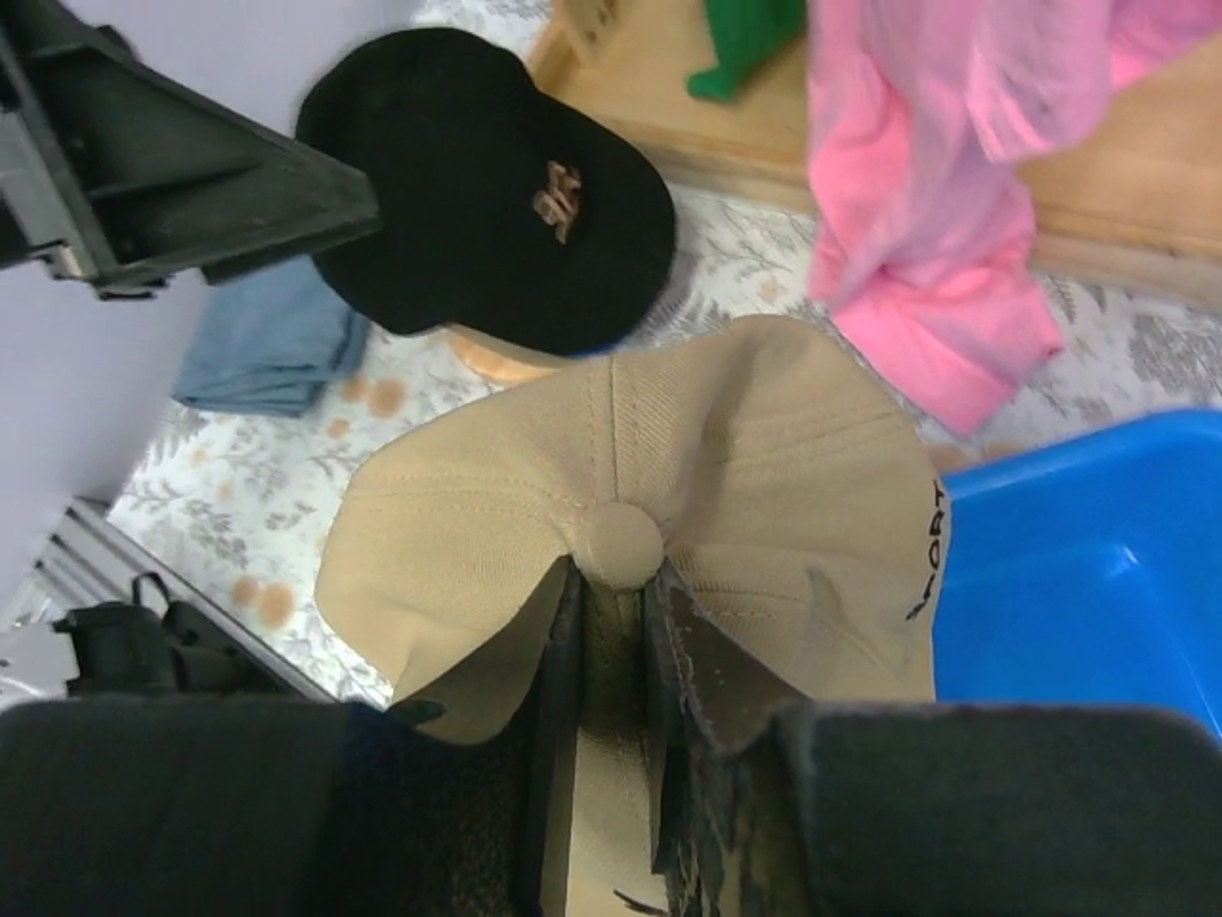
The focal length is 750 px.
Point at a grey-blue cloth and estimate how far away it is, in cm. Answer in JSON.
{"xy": [277, 335], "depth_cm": 70.0}
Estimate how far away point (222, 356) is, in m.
0.715
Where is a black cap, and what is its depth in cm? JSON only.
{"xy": [527, 234], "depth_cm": 45.3}
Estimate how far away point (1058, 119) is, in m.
0.265
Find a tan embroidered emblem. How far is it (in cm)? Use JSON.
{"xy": [558, 205], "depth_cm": 45.7}
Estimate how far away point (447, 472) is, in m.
0.168
